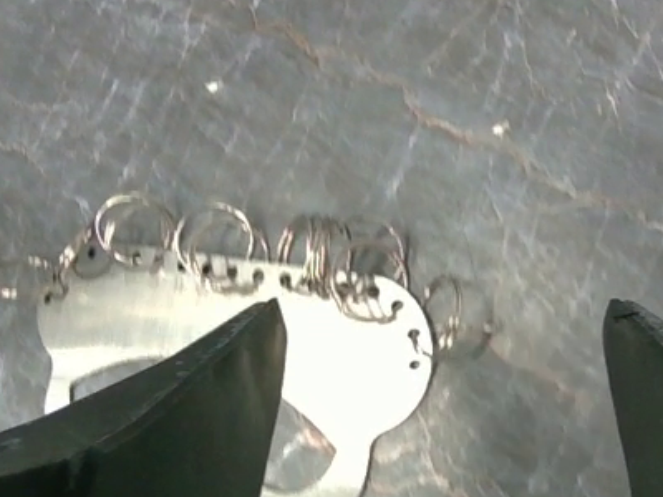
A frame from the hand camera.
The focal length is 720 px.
**Question:** Is point x=640, y=47 located more distant from the camera compared to point x=93, y=463? Yes or no?
**Answer:** yes

**Question:** Would you say point x=396, y=342 sits under 100 millimetres away from the camera? Yes or no?
**Answer:** no

**Question:** What's the z-distance of point x=251, y=391 from the camera (millimeters)?
**Answer:** 131 millimetres

**Question:** I'm checking: point x=299, y=333 further than 100 millimetres from the camera? Yes or no?
**Answer:** yes

